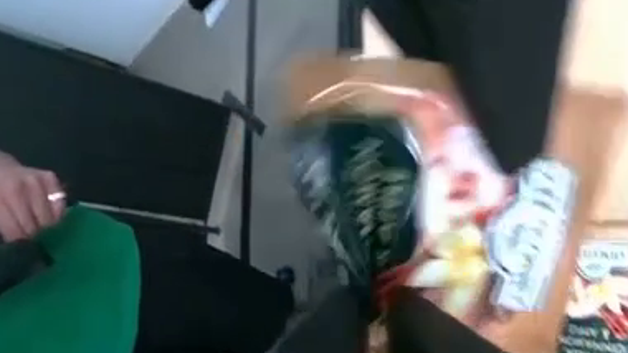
1. Estimate the true distance between point (215, 93) and point (382, 297). Tell me briefly.
Roughly 2.635 metres in a straight line.
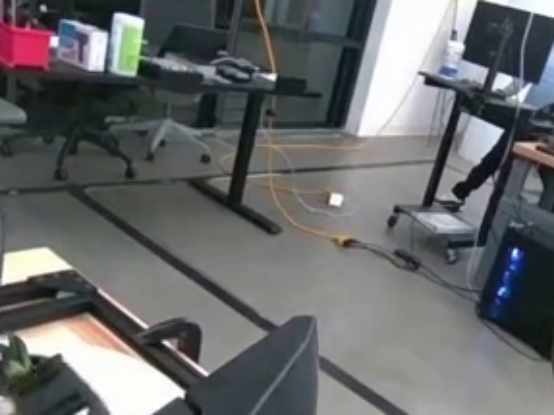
2. Estimate the true distance between point (547, 74) and point (491, 396). Tell me briefly.
Roughly 1.896 metres in a straight line.
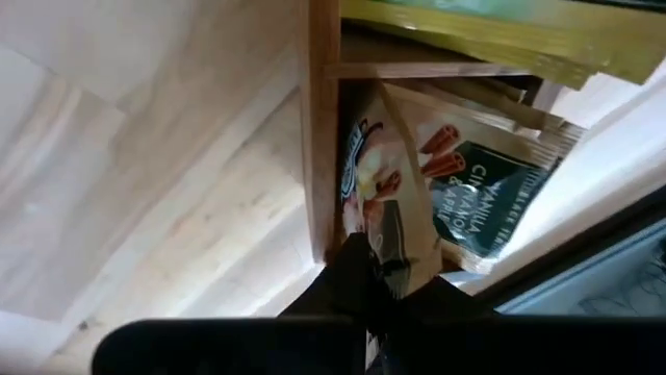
3. Estimate the true distance between point (523, 144) and point (302, 199). Tell me briefly.
Roughly 0.115 metres in a straight line.
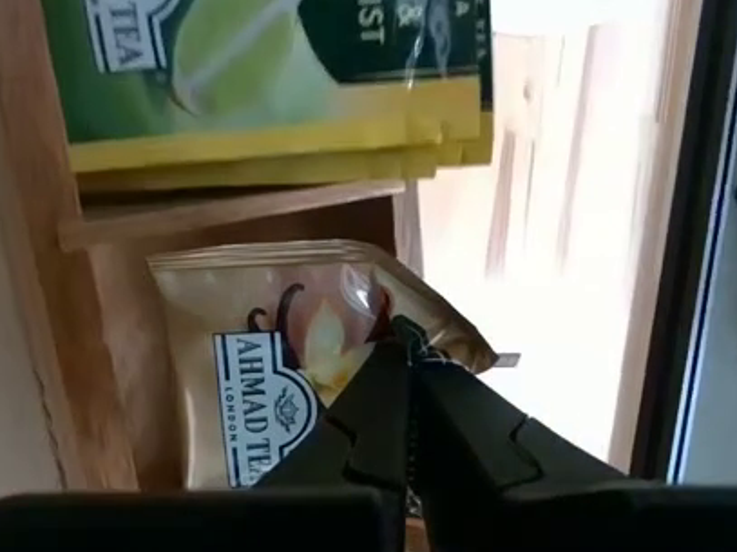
4. Estimate the true distance between point (611, 143) and point (556, 38). Tell me briefly.
Roughly 0.060 metres in a straight line.
